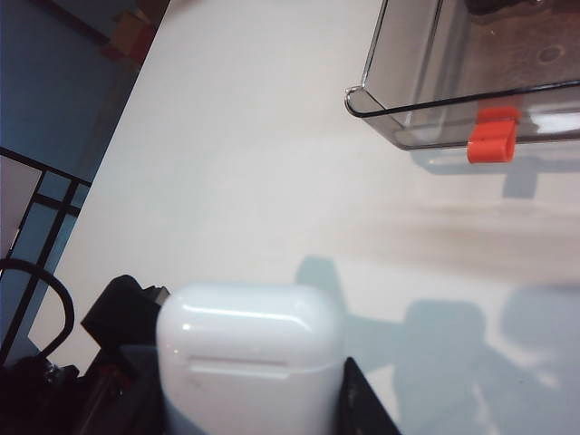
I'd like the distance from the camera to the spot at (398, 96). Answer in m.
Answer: 0.214
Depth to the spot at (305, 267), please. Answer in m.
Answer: 0.307
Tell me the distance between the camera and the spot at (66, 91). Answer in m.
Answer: 2.600
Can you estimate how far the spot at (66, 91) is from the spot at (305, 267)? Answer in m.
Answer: 2.831
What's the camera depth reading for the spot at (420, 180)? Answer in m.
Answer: 0.268
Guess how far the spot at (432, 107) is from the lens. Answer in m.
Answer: 0.165
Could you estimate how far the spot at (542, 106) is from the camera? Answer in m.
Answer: 0.147
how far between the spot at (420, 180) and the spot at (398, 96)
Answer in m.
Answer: 0.072
